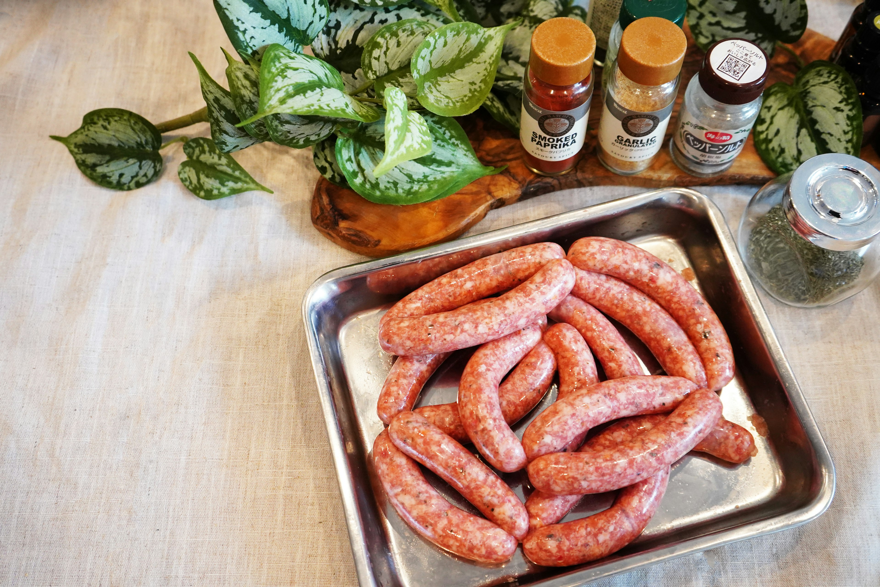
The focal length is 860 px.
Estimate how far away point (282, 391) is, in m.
0.586
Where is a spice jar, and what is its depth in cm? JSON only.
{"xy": [640, 94], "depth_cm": 54.8}
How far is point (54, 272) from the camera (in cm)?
63.0
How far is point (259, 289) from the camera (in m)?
0.618
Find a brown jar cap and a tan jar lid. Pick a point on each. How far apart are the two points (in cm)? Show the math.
Brown jar cap: pixel (562, 51), depth ~ 51.3 cm
Tan jar lid: pixel (652, 51), depth ~ 51.5 cm
Gap across the image ~ 5.4 cm
Depth gap = 51.5 - 51.3 = 0.2 cm
Total distance = sqrt(gap across the image**2 + depth gap**2) = sqrt(5.4**2 + 0.2**2) = 5.4 cm
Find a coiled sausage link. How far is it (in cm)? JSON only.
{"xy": [630, 451], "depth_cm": 48.3}
